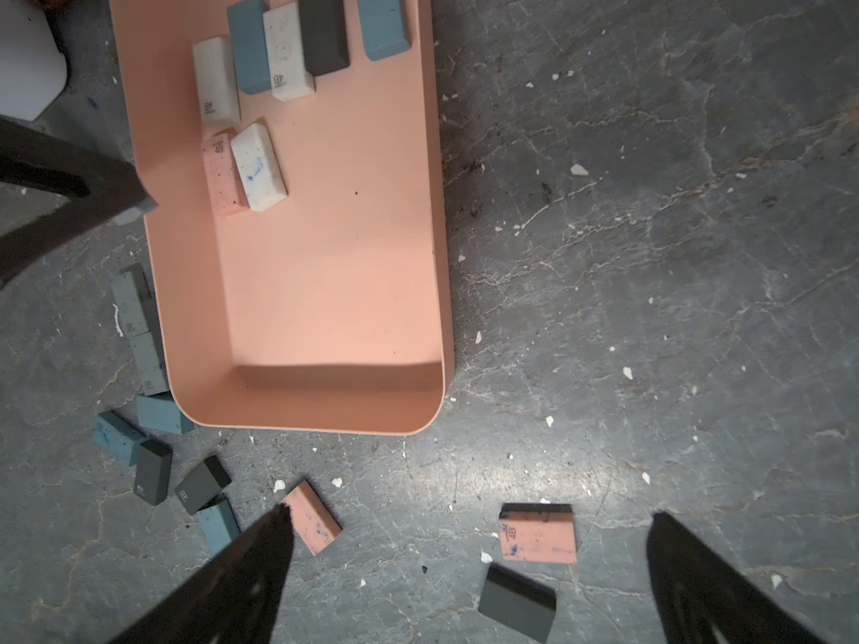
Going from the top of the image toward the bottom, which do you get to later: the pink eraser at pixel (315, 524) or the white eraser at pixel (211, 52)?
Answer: The pink eraser.
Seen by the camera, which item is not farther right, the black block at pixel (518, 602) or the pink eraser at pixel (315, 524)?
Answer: The pink eraser.
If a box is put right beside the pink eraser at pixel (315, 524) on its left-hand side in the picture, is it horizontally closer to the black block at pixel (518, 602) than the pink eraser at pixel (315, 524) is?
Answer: No.
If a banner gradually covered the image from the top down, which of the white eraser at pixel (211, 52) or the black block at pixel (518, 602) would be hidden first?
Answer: The white eraser.
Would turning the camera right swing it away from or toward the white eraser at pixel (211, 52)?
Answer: Away from.
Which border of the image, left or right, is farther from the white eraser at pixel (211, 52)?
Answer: Right.
